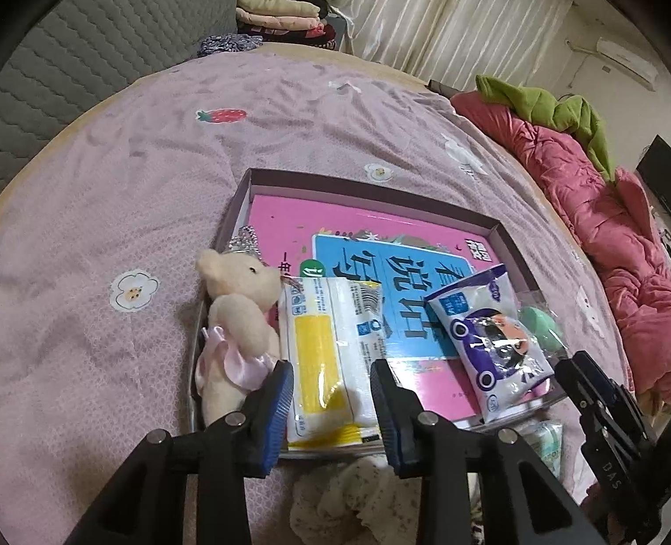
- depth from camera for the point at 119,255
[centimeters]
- approx. 15.7 centimetres
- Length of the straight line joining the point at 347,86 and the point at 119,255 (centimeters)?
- approx. 58.6 centimetres
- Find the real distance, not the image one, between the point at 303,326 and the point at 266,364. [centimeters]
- approx. 3.9 centimetres
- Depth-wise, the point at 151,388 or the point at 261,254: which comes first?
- the point at 151,388
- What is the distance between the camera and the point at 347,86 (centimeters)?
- approx. 52.0 centimetres
